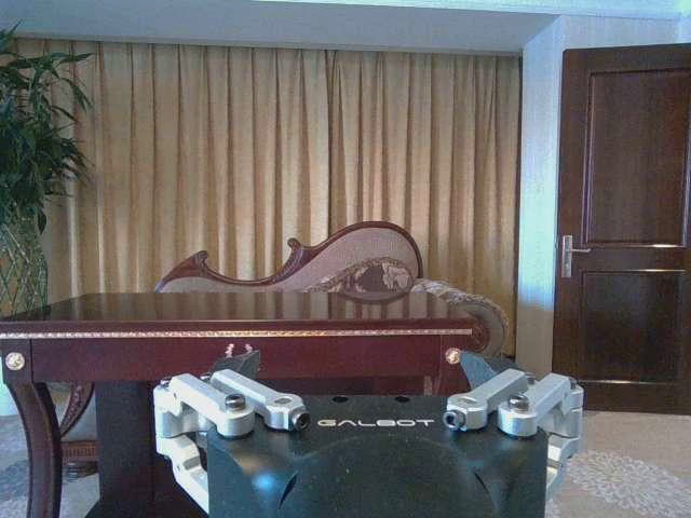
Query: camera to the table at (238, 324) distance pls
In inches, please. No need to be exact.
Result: About 41 in
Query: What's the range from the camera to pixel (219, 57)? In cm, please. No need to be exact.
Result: About 305 cm
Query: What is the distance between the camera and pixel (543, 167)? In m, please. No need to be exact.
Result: About 2.58 m
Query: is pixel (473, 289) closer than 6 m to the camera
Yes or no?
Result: Yes
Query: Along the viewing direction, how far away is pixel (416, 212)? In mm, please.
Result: About 3261 mm
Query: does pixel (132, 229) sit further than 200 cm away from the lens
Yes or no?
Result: Yes
